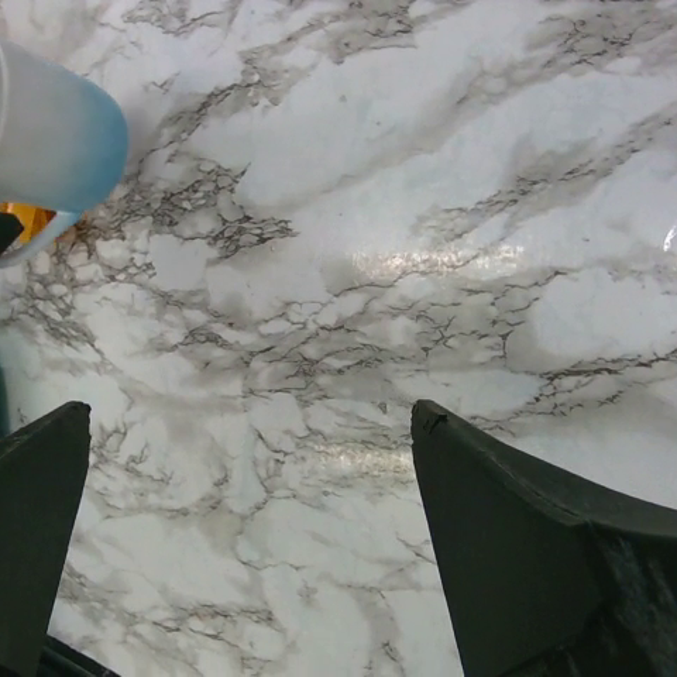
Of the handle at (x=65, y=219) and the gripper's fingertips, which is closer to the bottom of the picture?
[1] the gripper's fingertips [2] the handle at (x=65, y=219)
1
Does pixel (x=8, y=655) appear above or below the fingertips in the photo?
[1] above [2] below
2
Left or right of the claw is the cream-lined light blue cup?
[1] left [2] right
1
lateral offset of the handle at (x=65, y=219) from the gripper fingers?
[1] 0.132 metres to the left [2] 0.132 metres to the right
1
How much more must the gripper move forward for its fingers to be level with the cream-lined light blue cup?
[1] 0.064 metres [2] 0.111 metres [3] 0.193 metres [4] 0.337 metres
3
